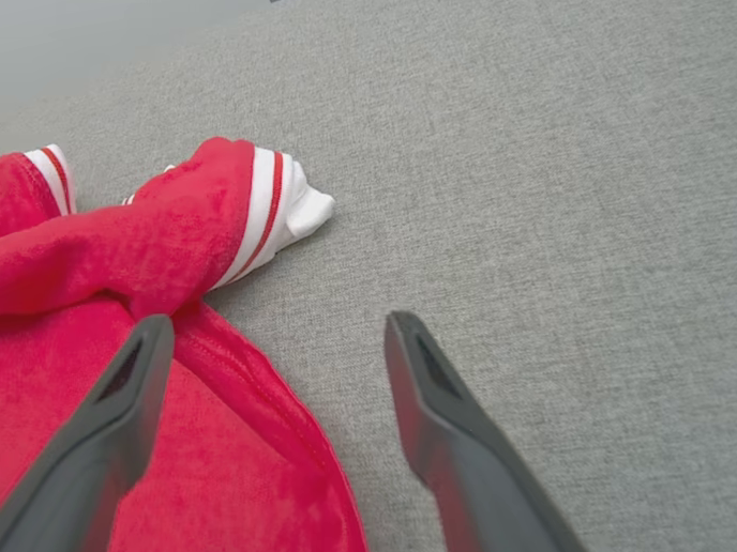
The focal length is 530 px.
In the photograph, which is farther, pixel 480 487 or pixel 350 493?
pixel 350 493

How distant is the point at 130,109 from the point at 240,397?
25.9 cm

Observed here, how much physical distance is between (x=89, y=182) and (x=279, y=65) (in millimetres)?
136

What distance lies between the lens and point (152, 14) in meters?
0.654

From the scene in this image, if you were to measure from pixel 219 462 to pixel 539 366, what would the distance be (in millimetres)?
104

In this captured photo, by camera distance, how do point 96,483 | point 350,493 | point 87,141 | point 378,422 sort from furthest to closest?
point 87,141
point 378,422
point 350,493
point 96,483

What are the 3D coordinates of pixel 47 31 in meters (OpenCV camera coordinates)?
(-0.429, -0.333, 0.649)

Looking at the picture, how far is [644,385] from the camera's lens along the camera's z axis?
0.169m

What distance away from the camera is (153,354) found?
8.8 cm

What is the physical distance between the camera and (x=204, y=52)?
37.0 cm

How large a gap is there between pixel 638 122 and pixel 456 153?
6.8 centimetres

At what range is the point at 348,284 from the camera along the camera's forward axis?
20.6 centimetres

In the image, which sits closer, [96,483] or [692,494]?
[96,483]

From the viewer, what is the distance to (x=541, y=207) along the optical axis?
21.0 cm

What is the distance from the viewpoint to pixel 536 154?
226 millimetres

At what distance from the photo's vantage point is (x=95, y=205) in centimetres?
27.9

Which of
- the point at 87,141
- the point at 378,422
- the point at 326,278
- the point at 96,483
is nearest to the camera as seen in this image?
the point at 96,483

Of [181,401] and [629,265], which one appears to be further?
[629,265]

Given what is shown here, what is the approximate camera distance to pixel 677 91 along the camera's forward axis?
232 mm

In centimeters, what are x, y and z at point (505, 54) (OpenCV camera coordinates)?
(6.4, -10.7, 27.0)

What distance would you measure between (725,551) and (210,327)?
0.160 m

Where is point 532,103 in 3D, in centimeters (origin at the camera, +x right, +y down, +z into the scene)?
(6.9, -7.4, 24.4)

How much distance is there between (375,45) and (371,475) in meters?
0.238
